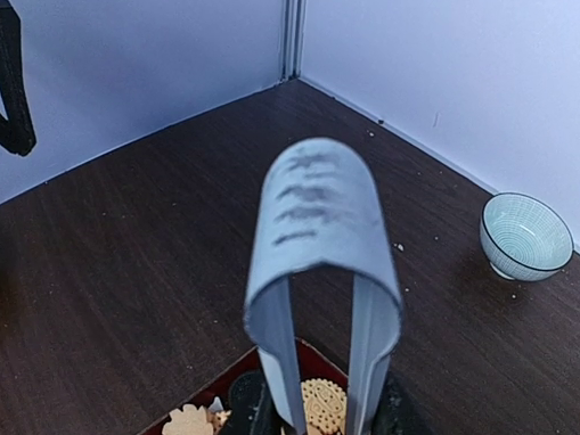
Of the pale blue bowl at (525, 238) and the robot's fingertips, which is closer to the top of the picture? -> the pale blue bowl at (525, 238)
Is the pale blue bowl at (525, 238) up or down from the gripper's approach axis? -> down
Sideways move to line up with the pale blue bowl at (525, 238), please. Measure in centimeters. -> right 23.3
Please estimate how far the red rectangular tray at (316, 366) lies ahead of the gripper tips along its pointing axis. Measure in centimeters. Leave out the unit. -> 14.4
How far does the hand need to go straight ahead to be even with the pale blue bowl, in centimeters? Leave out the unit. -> 27.7
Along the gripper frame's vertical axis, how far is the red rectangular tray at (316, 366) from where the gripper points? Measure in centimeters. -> down 16.6
